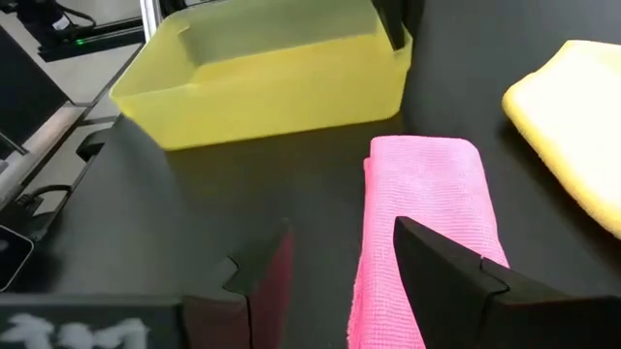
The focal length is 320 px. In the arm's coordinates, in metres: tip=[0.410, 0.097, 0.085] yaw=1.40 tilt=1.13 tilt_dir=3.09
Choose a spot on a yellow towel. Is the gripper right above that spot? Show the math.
Yellow towel: pixel (561, 105)
Spot straight below the gripper: (366, 311)
Offset right in the image ≈ 0.153 m
Offset up in the image ≈ 0.128 m
Image right, in the arm's axes = (cos(yaw), sin(yaw)) = (cos(1.40), sin(1.40)) = (0.170, 0.985)
Image up, in the arm's axes = (-sin(yaw), cos(yaw)) = (-0.985, 0.170)
Move = offset right * image right + offset up * image up = 0.153 * (0.170, 0.985) + 0.128 * (-0.985, 0.170) = (-0.100, 0.172) m
Target = tip + move = (0.410, 0.097) + (-0.100, 0.172) = (0.310, 0.269) m
Length of the move = sqrt((-0.100)^2 + 0.172^2) = 0.199 m
Lined up (within 0.02 m)? 0.199 >= 0.02, so no
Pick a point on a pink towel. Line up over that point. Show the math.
Pink towel: pixel (423, 170)
Spot straight below the gripper: (366, 311)
Offset right in the image ≈ 0.050 m
Offset up in the image ≈ 0.089 m
Image right, in the arm's axes = (cos(yaw), sin(yaw)) = (cos(1.40), sin(1.40)) = (0.170, 0.985)
Image up, in the arm's axes = (-sin(yaw), cos(yaw)) = (-0.985, 0.170)
Move = offset right * image right + offset up * image up = 0.050 * (0.170, 0.985) + 0.089 * (-0.985, 0.170) = (-0.079, 0.064) m
Target = tip + move = (0.410, 0.097) + (-0.079, 0.064) = (0.331, 0.161) m
Length of the move = sqrt((-0.079)^2 + 0.064^2) = 0.102 m
Already lined up (within 0.02 m)? 0.102 >= 0.02, so no
